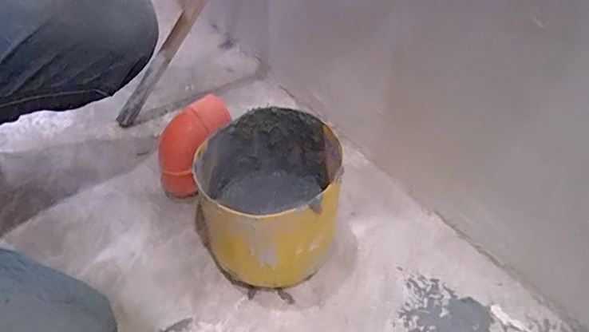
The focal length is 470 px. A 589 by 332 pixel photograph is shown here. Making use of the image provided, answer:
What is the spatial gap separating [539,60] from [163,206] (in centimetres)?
49.6

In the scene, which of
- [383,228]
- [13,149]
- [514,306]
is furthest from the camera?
[13,149]

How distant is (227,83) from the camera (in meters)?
0.893

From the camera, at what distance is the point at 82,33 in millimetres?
450

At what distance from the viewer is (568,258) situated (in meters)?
0.540

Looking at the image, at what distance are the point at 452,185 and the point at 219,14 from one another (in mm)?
543

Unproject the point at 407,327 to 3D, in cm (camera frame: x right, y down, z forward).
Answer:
(13.5, 19.3, 55.8)

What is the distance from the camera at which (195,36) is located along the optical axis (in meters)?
0.972

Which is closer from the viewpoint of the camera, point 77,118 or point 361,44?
point 361,44

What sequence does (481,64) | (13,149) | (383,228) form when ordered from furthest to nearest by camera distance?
(13,149)
(383,228)
(481,64)

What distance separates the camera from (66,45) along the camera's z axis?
1.455 ft

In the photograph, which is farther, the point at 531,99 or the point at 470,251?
the point at 470,251

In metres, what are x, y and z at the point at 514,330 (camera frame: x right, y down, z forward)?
(0.265, 0.197, 0.564)

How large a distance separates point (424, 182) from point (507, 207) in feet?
0.546

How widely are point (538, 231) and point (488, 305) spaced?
10.9cm

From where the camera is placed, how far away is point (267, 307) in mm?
571

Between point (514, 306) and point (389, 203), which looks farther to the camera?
point (389, 203)

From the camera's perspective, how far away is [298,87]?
0.819m

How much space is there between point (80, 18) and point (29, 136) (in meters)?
0.373

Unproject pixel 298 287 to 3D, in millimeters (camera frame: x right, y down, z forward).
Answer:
(5, 151, 580)

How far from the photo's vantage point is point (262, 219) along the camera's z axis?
455mm

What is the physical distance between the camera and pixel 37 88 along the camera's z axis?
443 mm

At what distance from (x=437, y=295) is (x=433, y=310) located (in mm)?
22
